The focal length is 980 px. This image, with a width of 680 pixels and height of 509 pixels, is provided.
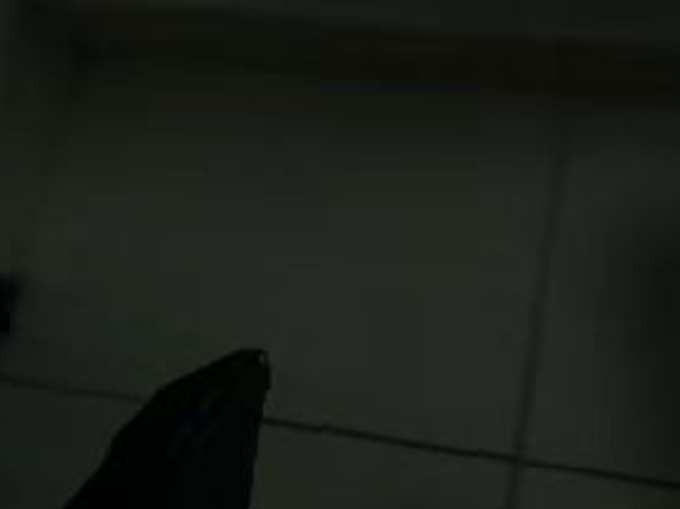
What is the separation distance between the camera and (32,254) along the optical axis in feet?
2.567

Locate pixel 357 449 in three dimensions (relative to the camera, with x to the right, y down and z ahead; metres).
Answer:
(0.012, 0.132, 0.667)

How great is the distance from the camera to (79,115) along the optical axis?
0.806 m

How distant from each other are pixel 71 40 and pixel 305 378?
1.084 feet

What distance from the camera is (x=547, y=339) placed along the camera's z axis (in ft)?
2.124

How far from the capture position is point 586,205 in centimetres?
66.2

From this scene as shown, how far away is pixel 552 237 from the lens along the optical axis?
2.179 feet

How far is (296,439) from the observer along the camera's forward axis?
2.237 ft

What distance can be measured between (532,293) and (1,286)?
389 millimetres

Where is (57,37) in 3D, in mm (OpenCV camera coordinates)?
(-214, -166, 788)

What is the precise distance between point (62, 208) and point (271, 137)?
17.1cm

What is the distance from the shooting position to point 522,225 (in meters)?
0.673

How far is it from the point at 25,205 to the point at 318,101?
23.2cm

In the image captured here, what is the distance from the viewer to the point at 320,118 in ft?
2.478

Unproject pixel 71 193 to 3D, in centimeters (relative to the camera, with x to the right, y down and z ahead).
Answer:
(-20.4, -4.7, 78.9)

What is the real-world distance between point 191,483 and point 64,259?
71.7 cm

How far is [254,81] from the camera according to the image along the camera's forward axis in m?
0.783
